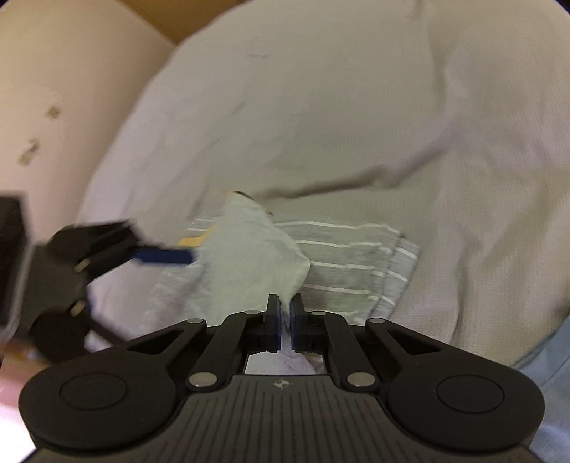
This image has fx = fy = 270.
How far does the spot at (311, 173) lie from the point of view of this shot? Roughly 24.7 cm.
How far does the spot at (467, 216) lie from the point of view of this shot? Roughly 14.7 cm.
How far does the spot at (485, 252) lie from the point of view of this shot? Roughly 13.2 cm.
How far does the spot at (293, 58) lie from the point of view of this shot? Roughly 33.6 cm.
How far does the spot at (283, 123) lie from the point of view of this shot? Roughly 29.6 cm.
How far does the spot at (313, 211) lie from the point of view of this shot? Roughly 21.8 cm.
